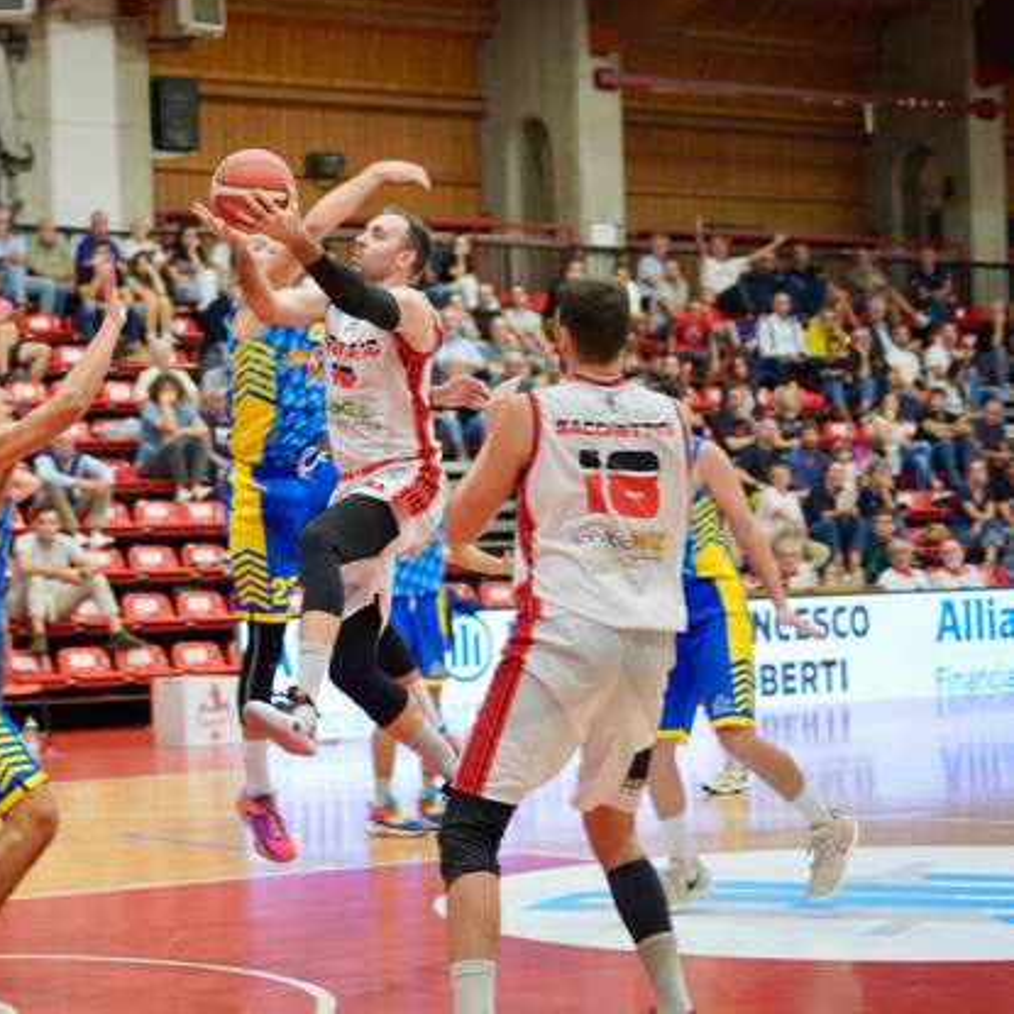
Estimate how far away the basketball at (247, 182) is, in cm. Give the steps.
Opposite edges: (210, 186), (296, 187)
Actual span ≈ 27.6 cm
Span in the image = √((296 - 210)² + (187 - 186)²) = 86 px
Focal length ≈ 2350 px
Depth = focal length · actual span / span in the image = 2350 · 27.6 / 86 = 754.2 cm
